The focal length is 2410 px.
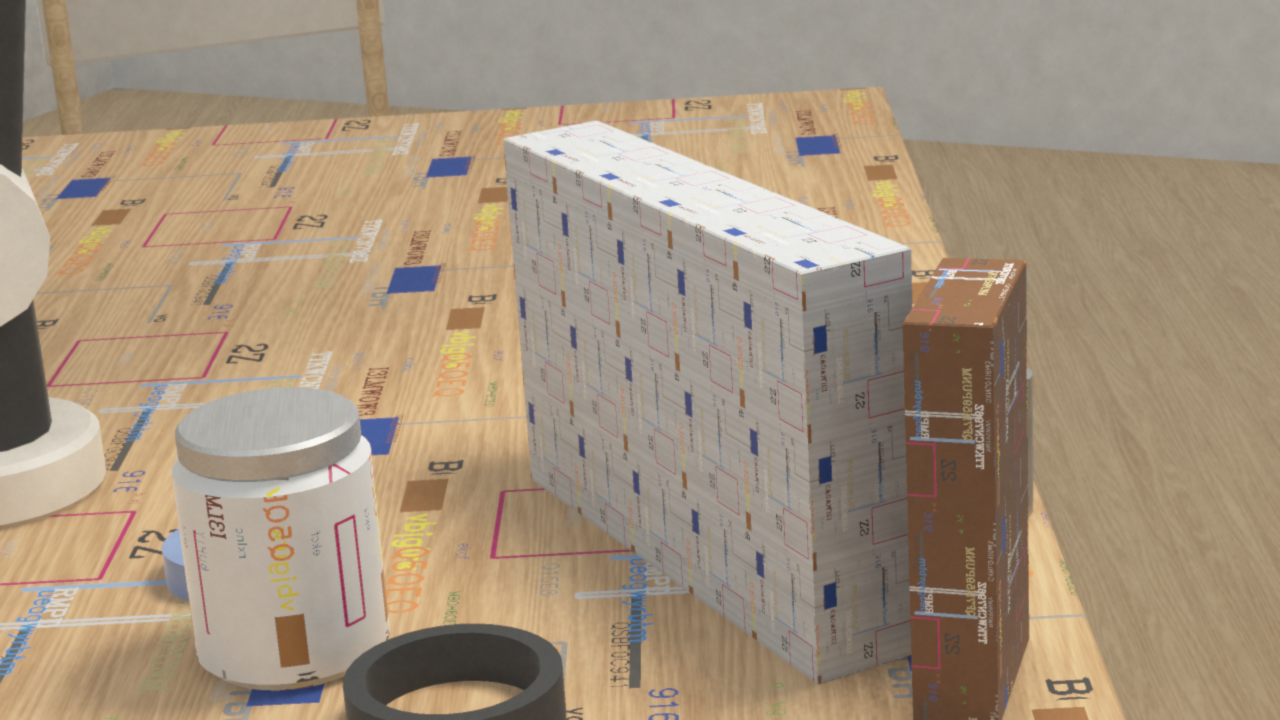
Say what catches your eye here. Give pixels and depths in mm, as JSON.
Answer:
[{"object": "box", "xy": [719, 387], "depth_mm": 1080}, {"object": "jar", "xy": [279, 537], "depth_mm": 1054}]

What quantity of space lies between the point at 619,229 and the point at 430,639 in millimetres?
213

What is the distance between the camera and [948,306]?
3.196ft

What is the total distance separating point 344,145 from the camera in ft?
6.624

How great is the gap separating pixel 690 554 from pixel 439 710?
154mm

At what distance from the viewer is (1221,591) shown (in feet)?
9.363

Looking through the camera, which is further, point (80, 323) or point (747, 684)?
point (80, 323)

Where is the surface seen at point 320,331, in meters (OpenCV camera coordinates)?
(-0.206, -0.018, 1.561)

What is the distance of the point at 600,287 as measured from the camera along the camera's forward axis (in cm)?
117.0

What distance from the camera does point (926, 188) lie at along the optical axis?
4.553 meters

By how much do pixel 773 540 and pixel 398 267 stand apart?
673 millimetres

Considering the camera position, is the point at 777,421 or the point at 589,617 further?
the point at 589,617

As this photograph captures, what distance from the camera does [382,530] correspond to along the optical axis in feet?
4.097

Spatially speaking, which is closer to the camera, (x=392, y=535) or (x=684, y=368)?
(x=684, y=368)

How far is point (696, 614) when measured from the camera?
1132mm

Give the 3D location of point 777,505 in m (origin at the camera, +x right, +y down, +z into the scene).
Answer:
(0.060, 0.064, 1.055)

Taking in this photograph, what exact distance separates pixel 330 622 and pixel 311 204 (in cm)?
81.9

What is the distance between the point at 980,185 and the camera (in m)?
4.550
